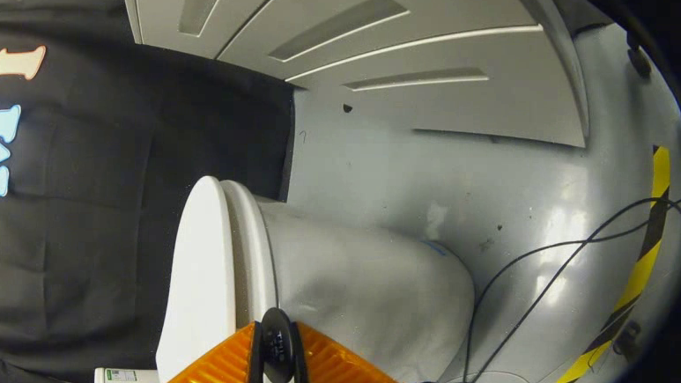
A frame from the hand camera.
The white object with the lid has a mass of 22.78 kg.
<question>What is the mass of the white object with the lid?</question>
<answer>The white object with the lid has a mass of 22.78 kg.</answer>
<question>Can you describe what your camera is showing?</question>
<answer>Seen sideways, a white, toilet-like object with a lid stands on a grey floor between a black cloth backdrop and pale grey drawer-like panels, with black cables and striped tape nearby and orange gripper fingers at the edge.</answer>
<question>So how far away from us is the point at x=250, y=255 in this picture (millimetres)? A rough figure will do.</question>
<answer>199</answer>
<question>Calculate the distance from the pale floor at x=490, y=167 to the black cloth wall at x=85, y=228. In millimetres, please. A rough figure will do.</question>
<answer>1180</answer>
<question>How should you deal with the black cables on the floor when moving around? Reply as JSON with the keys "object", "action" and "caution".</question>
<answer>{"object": "black cables", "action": "go around them, or lift them gently aside if they block the way", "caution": "do not pull hard or roll over them, as they may be connected to something"}</answer>
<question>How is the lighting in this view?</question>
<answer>Bright, with glare on the floor</answer>
